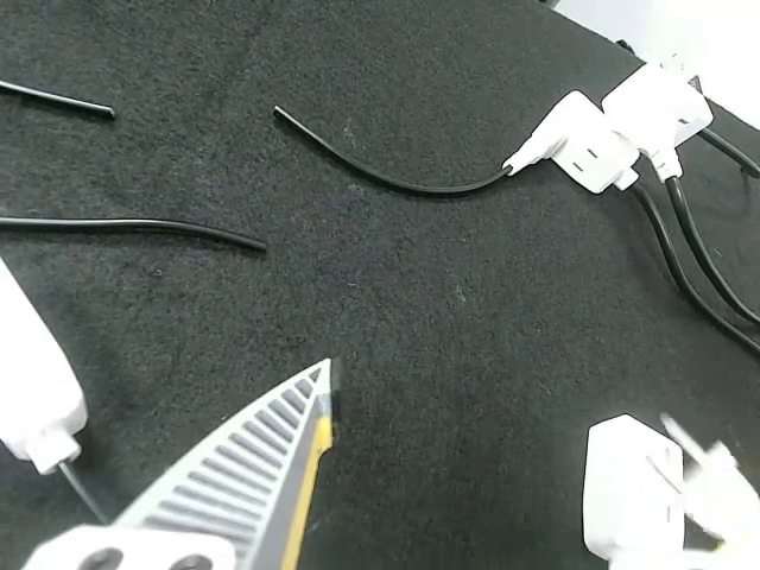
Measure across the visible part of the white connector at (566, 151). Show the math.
Physical span: about 4.8 cm
Edge pixels: (538, 126), (606, 187)
Apparent span = sqrt((606 - 538)^2 + (187 - 126)^2) = 91 px
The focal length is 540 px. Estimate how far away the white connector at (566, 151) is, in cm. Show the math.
Depth = focal length * physical span / apparent span = 540 * 4.8 / 91 = 28.5 cm
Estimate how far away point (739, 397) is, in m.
0.261
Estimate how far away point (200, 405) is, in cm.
16.4
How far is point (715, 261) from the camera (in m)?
0.304
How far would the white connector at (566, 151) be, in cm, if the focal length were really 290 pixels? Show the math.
Depth = focal length * physical span / apparent span = 290 * 4.8 / 91 = 15.3 cm
